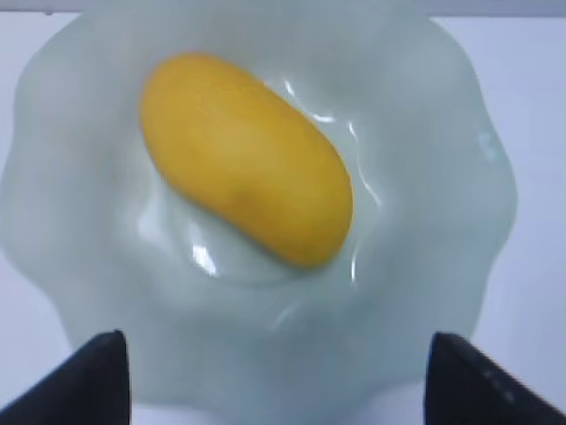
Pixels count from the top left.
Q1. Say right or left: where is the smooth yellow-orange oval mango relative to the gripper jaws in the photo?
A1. Left.

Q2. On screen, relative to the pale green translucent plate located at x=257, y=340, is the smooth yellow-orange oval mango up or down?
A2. Up.

